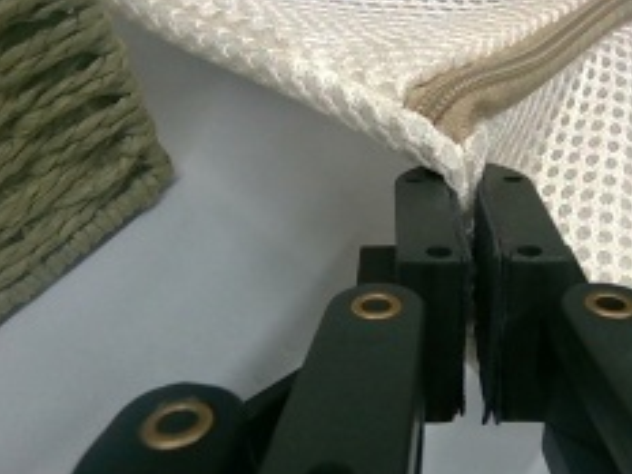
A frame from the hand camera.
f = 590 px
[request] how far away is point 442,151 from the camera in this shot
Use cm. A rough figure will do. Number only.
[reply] 10
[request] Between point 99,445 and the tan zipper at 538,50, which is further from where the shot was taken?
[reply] tan zipper at 538,50
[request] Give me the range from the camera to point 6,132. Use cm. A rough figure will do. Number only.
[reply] 12
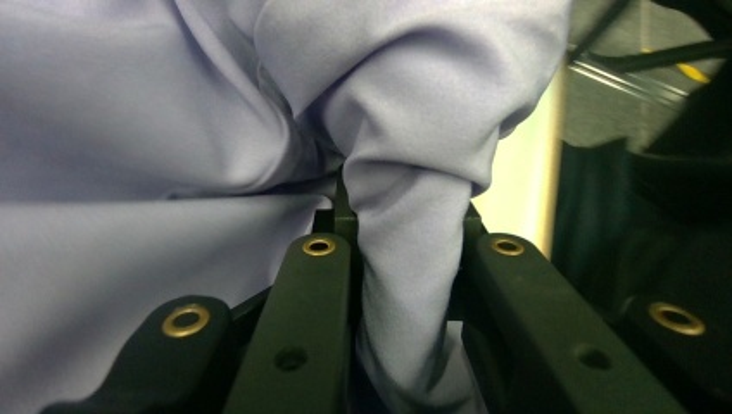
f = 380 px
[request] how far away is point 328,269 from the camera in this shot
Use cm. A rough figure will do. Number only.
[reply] 7
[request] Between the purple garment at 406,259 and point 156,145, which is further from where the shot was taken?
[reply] point 156,145
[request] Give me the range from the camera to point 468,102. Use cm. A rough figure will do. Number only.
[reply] 7
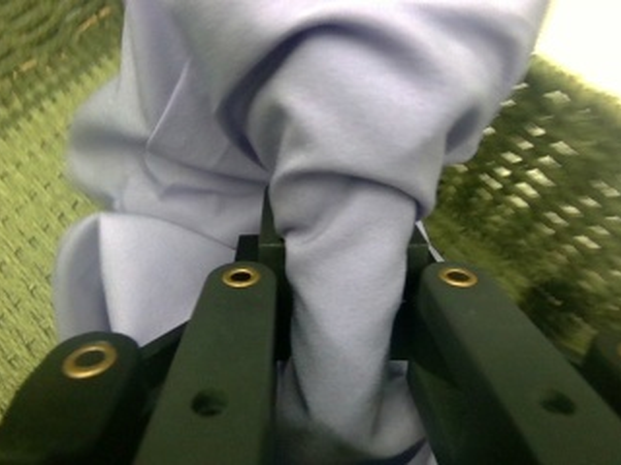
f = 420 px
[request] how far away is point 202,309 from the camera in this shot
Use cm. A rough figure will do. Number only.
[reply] 7
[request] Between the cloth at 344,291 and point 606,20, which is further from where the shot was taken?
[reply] point 606,20
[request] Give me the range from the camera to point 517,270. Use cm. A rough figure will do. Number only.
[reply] 22
